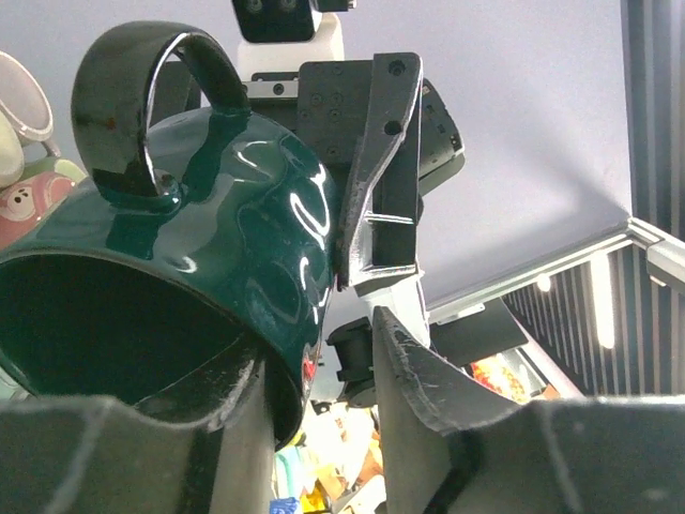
(1) The spot at pixel (x=58, y=221) is it farther from camera than the spot at pixel (x=290, y=256)?
Solution: no
(2) What's the 3D distance the spot at pixel (x=58, y=221) to the spot at pixel (x=108, y=139)?
Solution: The distance from the spot at pixel (x=58, y=221) to the spot at pixel (x=108, y=139) is 22 mm.
(3) depth from camera for the spot at pixel (x=153, y=312)
Solution: The spot at pixel (x=153, y=312) appears at a camera distance of 157 mm.
(4) Give me the direct distance from the spot at pixel (x=637, y=44) to the spot at pixel (x=101, y=180).
Solution: The direct distance between the spot at pixel (x=637, y=44) and the spot at pixel (x=101, y=180) works out to 2951 mm.
(5) For this image, determine the depth of the spot at pixel (x=637, y=44).
Solution: The depth at the spot at pixel (x=637, y=44) is 2358 mm.
(6) How far from the camera would you say the spot at pixel (x=108, y=139) is?
Solution: The depth at the spot at pixel (x=108, y=139) is 94 mm.
(7) Give me the range from the camera to the spot at pixel (x=101, y=180).
Solution: Looking through the camera, the spot at pixel (x=101, y=180) is about 102 mm away.
